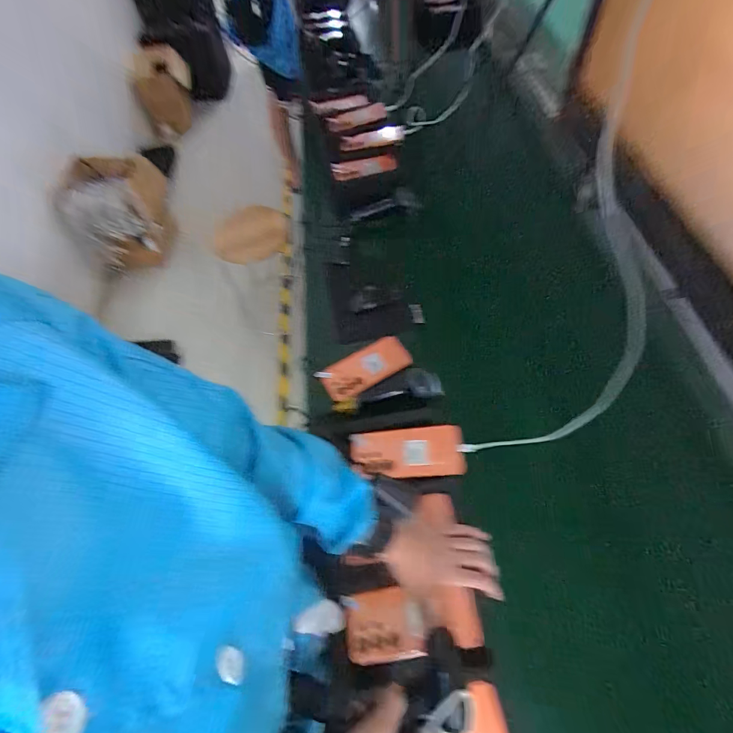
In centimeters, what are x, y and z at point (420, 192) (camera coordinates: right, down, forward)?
(12.8, -41.0, 86.3)

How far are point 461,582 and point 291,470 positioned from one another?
28.2cm

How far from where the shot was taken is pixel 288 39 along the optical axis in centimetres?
150.2

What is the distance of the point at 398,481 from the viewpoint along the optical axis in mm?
577

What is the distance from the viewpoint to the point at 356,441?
0.61 m

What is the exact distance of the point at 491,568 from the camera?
0.49m

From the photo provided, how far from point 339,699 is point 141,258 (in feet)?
6.12

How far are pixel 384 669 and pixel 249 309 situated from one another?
1.55 meters

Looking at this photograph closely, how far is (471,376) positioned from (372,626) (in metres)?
0.54

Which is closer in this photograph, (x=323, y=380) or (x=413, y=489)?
(x=413, y=489)

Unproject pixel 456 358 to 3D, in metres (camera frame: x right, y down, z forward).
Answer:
(0.203, -0.018, 0.827)

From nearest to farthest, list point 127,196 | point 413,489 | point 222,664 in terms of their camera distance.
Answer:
point 222,664 → point 413,489 → point 127,196

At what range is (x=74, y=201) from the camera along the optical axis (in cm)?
156.6

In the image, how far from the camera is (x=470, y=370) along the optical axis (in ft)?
2.74

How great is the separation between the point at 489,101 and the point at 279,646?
2.957ft

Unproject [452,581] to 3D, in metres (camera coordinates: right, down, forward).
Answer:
(0.113, 0.283, 0.482)

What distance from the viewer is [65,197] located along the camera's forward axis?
155.9 centimetres

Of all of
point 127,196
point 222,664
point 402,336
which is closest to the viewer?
point 222,664

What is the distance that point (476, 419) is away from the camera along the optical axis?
875 mm

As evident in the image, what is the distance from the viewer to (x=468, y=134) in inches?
29.83

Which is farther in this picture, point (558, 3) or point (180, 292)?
point (180, 292)

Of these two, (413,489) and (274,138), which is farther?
(274,138)

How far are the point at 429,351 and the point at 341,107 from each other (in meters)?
0.87
